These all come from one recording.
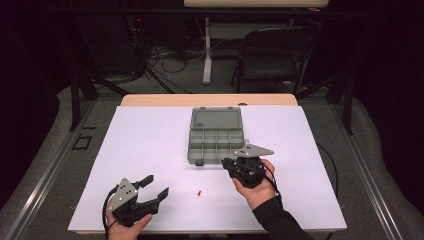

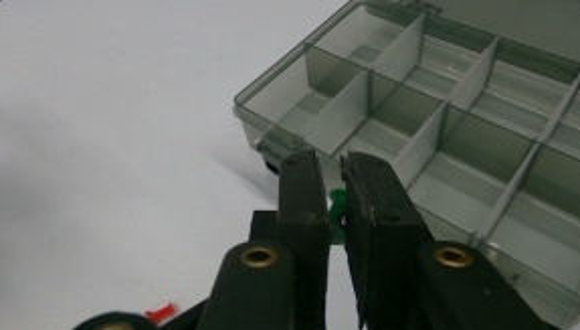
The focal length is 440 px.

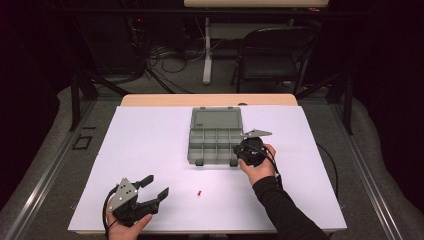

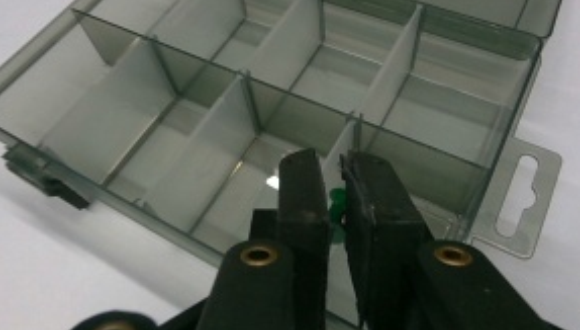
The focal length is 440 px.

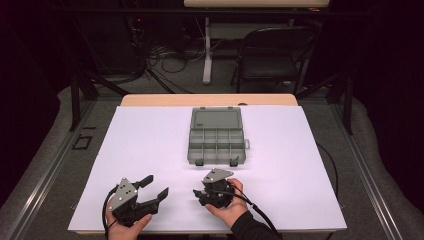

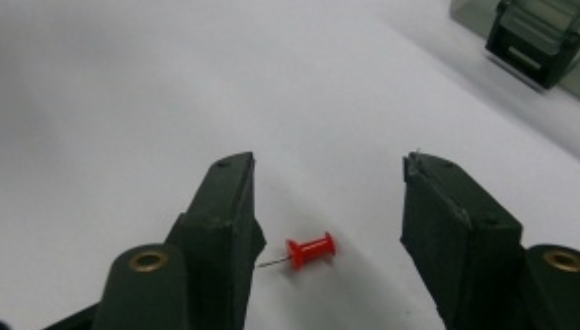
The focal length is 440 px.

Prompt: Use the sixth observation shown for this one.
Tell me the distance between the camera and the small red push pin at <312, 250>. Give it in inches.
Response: The small red push pin at <312, 250> sits about 4.9 in away.

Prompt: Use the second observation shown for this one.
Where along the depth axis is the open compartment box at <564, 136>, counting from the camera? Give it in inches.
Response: That's 10.0 in.

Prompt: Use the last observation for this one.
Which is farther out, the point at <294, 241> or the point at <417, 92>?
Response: The point at <417, 92> is the farther one.

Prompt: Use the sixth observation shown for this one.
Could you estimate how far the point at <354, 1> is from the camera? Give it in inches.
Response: Roughly 7.2 in.

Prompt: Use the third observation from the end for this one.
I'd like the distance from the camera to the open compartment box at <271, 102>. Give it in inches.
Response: Approximately 6.8 in.

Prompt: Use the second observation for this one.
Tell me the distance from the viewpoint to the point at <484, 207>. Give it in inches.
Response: Its depth is about 9.1 in.

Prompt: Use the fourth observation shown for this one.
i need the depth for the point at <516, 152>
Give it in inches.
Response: Roughly 5.8 in from the viewpoint.

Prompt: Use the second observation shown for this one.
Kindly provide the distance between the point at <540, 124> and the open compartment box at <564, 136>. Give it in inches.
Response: Estimated: 0.6 in.

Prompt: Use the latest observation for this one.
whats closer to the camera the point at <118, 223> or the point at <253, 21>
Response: It's the point at <118, 223>.

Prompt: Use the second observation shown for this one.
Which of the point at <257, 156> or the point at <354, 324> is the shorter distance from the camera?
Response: The nearer one is the point at <354, 324>.

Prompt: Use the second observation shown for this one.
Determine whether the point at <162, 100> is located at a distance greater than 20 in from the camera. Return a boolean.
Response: False

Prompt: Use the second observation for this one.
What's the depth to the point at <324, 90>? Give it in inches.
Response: It's 11.4 in away.

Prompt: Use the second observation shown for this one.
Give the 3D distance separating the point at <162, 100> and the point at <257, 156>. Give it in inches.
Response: Close to 3.7 in.

